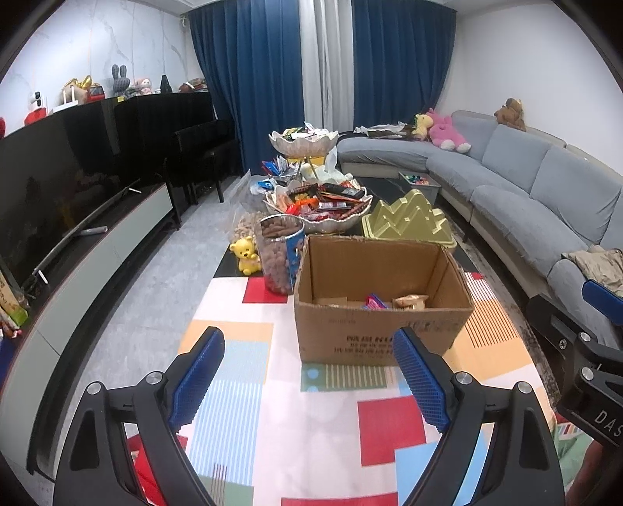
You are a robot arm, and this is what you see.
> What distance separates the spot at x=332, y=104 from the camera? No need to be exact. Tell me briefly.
Depth: 2.1 m.
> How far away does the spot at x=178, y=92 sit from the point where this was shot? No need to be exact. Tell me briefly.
It's roughly 1.5 m from the lens.
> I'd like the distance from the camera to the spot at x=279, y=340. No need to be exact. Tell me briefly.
The depth is 0.4 m.
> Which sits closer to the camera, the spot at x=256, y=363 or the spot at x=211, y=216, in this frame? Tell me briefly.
The spot at x=256, y=363 sits closer.
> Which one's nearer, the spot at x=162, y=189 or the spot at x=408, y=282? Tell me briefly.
The spot at x=408, y=282.
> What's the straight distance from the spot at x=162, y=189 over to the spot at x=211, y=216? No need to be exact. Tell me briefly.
They're about 0.5 m apart.
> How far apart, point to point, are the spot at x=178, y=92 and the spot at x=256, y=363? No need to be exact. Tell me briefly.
Around 2.3 m.
